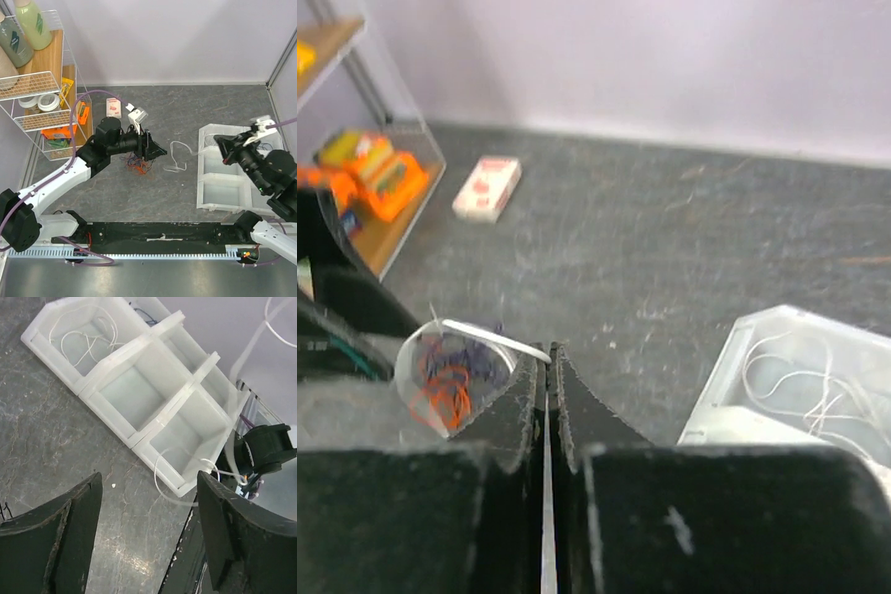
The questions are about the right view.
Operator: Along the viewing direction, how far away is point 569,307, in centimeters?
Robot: 59.2 centimeters
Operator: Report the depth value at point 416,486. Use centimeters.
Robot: 3.3 centimeters
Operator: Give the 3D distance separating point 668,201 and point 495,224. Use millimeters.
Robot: 248 millimeters
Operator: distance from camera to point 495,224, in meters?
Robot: 0.700 meters
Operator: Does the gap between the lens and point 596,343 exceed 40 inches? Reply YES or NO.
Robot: NO
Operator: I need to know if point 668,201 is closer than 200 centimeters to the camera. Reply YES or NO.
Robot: YES
